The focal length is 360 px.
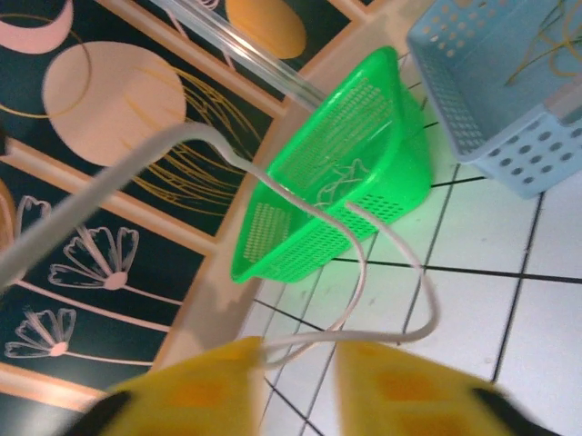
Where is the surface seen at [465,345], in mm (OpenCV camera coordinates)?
(142, 101, 291)

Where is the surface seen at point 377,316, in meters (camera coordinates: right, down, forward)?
(0.095, 0.104, 0.393)

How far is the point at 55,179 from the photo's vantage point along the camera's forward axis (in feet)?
2.127

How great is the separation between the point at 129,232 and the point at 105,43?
1.220ft

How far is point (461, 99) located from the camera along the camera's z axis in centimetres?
40.7

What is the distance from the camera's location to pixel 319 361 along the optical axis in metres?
0.443

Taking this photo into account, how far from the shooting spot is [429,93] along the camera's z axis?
0.352 metres

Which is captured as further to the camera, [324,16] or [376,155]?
[324,16]

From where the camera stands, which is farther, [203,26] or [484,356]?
[203,26]

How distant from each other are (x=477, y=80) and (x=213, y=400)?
1.572 ft

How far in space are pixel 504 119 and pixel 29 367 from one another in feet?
2.639

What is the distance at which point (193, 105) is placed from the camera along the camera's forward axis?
757 mm

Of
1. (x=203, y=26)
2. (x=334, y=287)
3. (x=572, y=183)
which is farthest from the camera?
(x=203, y=26)

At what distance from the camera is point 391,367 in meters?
0.072

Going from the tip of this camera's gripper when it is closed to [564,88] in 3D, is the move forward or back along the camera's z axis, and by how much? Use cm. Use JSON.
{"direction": "forward", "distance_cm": 12.9}

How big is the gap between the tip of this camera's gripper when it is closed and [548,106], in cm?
23.5

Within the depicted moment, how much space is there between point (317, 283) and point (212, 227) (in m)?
0.320

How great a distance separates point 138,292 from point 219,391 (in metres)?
0.702

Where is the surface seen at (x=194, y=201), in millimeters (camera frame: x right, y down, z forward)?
(-202, -43, 750)

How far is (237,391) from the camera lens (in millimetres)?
65

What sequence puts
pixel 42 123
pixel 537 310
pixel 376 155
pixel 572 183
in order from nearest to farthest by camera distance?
1. pixel 537 310
2. pixel 572 183
3. pixel 376 155
4. pixel 42 123

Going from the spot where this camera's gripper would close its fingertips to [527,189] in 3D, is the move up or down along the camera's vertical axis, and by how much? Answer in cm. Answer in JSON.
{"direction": "up", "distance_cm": 6.1}

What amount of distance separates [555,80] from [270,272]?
39.9cm

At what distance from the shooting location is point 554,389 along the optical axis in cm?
22.6

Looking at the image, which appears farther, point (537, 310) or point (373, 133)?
point (373, 133)

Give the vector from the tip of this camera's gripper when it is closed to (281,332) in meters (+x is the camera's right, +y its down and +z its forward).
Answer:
(-0.016, 0.138, 0.462)

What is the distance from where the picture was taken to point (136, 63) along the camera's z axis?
714 mm
